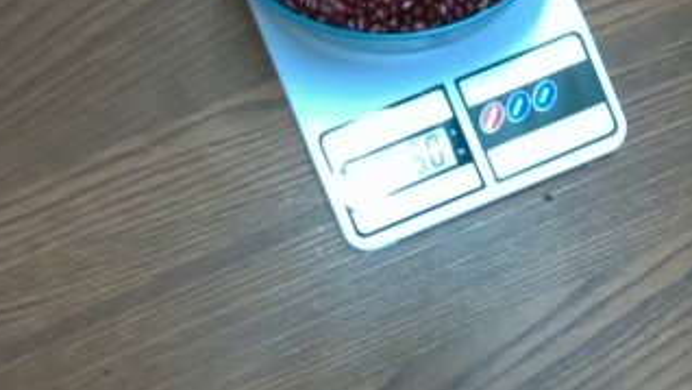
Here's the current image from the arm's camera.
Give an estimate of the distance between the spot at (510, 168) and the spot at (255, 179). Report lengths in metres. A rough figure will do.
They're about 0.13 metres apart.

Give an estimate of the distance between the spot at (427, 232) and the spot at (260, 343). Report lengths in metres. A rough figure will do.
They're about 0.10 metres apart.

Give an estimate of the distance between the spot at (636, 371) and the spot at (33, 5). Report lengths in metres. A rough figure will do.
They're about 0.37 metres apart.

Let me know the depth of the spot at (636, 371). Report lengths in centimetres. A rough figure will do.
Roughly 34 centimetres from the viewpoint.

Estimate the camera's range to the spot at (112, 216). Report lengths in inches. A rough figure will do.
It's roughly 15 inches from the lens.

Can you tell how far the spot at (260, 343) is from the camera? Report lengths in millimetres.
Roughly 361 millimetres.

